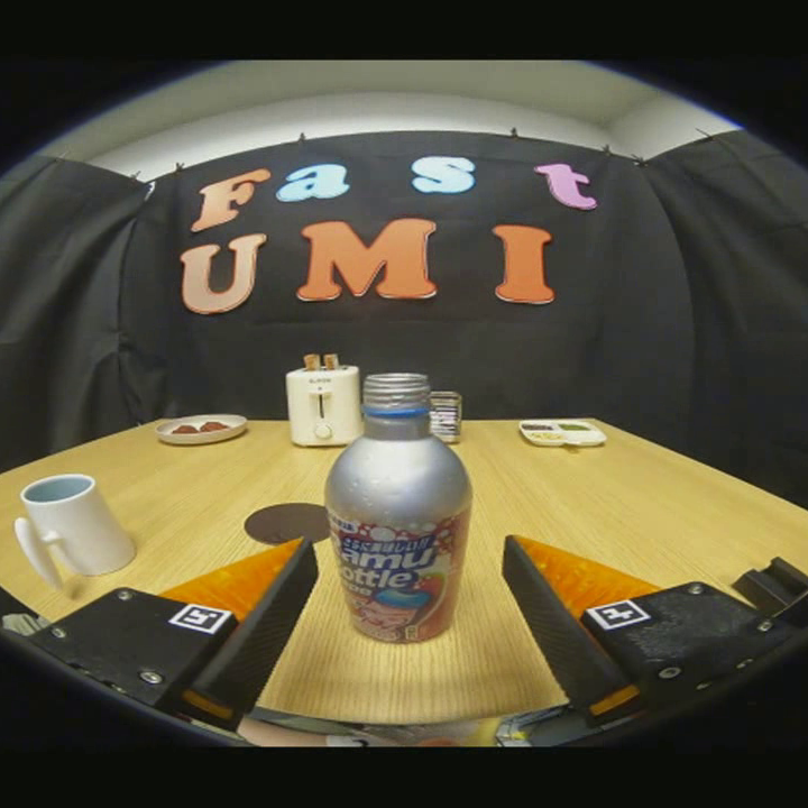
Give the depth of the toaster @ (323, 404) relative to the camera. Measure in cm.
It's about 61.0 centimetres away.
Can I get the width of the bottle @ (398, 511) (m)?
Just about 0.066 metres.
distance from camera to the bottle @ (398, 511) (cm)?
Somewhere near 15.1 centimetres.
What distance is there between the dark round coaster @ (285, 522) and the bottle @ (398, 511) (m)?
I'd say 0.264 metres.
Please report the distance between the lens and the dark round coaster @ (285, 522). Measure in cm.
About 37.0 centimetres from the camera.
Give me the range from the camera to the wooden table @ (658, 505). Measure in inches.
Depth: 14.0 inches.
